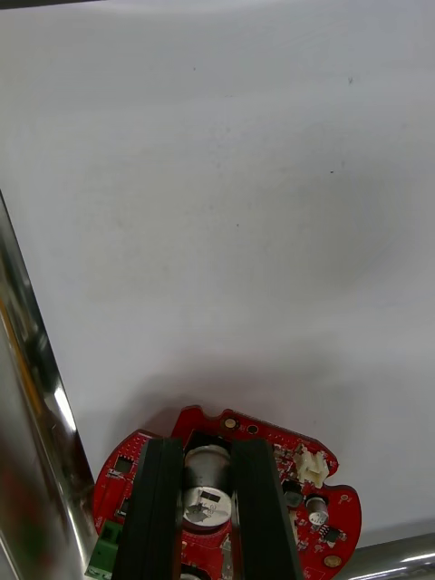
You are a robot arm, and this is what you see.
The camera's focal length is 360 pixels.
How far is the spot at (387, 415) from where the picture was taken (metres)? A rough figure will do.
Looks like 0.14 metres.
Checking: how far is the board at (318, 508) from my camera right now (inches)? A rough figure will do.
4 inches, roughly.
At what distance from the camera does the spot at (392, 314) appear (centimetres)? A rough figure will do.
The spot at (392, 314) sits about 12 centimetres away.
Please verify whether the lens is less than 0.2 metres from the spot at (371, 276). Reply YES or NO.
YES.
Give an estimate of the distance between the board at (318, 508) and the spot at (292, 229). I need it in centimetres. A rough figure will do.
My estimate is 9 centimetres.
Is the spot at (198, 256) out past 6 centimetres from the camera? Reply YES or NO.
YES.
